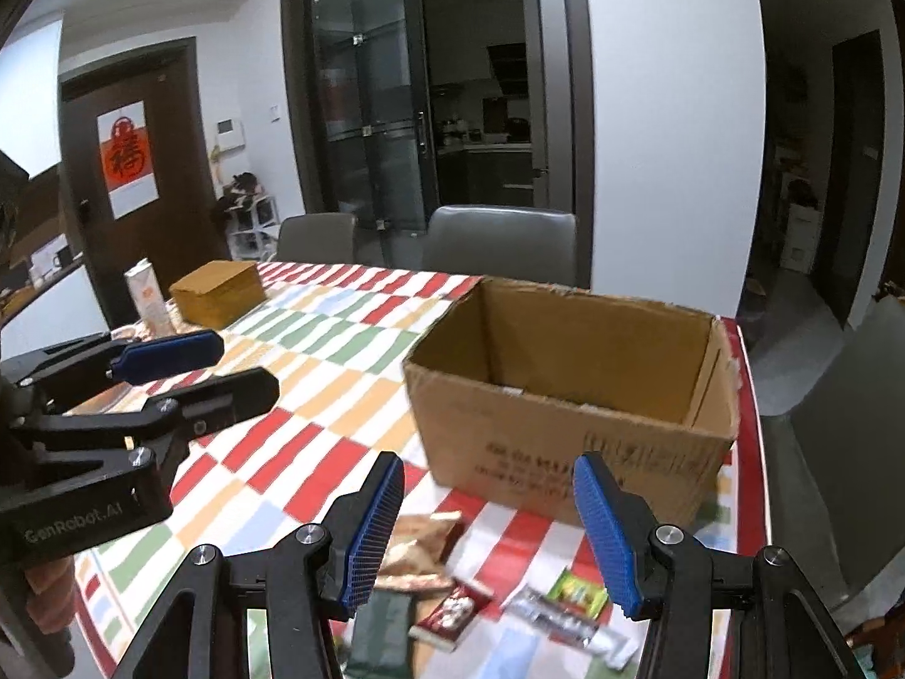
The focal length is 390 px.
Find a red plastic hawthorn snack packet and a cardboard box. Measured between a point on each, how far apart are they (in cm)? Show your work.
Red plastic hawthorn snack packet: pixel (443, 626), depth ≈ 22.8 cm
Cardboard box: pixel (526, 377), depth ≈ 41.8 cm
Difference in the image plane ≈ 18.6 cm
Depth difference = 41.8 − 22.8 = 19.0 cm
Distance = √(difference in the image plane² + depth difference²) = √(18.6² + 19.0²) = 26.6 cm
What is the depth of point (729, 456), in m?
0.343
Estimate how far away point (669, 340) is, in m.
0.322
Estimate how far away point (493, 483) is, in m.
0.312
